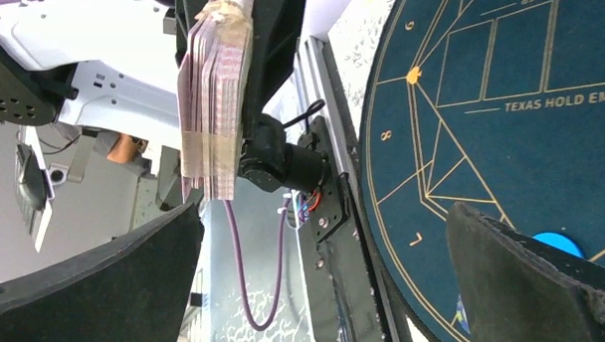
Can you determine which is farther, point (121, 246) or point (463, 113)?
point (463, 113)

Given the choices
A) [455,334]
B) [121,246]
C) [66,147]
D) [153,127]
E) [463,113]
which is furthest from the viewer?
[66,147]

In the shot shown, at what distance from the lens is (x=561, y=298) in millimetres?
73

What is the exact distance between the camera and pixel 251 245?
0.784 meters

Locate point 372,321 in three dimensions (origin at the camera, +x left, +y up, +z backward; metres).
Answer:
(-0.077, -0.164, -0.471)

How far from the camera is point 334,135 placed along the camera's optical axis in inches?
24.55

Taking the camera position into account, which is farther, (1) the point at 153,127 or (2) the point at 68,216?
(2) the point at 68,216

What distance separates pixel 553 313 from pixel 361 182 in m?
0.471

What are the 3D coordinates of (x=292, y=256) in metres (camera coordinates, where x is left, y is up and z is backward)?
(0.015, -0.128, -0.648)

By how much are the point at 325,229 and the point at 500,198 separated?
0.862ft

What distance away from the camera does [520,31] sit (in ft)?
1.274

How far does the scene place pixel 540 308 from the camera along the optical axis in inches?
3.19

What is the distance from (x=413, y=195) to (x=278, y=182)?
0.618ft

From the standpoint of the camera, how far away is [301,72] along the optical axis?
782 millimetres

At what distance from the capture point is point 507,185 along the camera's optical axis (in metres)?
0.361

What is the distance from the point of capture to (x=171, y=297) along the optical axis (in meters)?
0.123

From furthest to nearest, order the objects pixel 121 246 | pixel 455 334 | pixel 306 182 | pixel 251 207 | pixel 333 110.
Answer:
pixel 251 207 → pixel 333 110 → pixel 306 182 → pixel 455 334 → pixel 121 246

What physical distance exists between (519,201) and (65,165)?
0.872 m

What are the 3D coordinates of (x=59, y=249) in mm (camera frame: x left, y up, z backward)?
(1246, -400, -2279)

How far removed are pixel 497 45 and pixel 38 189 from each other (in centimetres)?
73.9

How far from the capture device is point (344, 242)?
54.9 centimetres

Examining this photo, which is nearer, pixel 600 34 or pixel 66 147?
pixel 600 34

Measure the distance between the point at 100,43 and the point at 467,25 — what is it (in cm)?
36.2
